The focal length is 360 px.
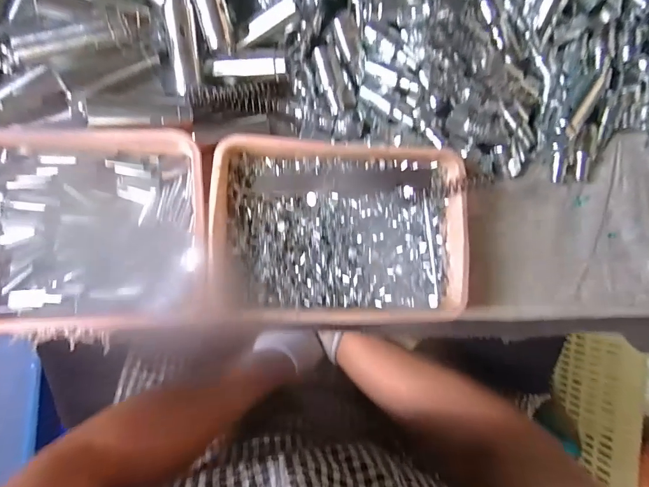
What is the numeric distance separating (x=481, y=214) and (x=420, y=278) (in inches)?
3.64

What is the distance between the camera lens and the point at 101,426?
308mm

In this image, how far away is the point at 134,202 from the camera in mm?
289

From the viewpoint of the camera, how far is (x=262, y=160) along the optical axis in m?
0.295

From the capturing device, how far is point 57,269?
27.9 centimetres

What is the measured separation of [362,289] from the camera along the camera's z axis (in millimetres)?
304

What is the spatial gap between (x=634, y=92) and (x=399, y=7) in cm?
24.9

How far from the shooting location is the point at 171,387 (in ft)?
1.213

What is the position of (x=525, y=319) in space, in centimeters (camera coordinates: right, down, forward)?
(18.9, 7.2, 34.4)

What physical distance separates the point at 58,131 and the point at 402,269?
0.288 meters

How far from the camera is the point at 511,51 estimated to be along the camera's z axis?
311mm

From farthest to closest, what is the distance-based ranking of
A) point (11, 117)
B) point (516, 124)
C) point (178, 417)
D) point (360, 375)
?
point (360, 375) > point (178, 417) > point (516, 124) > point (11, 117)

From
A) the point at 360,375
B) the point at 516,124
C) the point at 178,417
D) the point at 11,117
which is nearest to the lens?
the point at 11,117

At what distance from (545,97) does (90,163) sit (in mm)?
392

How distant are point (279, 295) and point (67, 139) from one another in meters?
0.198

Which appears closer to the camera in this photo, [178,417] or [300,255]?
[300,255]

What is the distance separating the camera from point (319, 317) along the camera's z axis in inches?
11.89

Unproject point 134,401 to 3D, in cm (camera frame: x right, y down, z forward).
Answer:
(-17.7, 14.7, 34.0)

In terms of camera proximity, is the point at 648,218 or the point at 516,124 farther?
the point at 648,218

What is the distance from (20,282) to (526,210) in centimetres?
43.4

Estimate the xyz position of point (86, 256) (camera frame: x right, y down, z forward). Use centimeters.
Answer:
(-18.5, 1.0, 28.4)

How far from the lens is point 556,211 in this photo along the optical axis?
353mm

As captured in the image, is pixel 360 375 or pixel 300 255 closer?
pixel 300 255
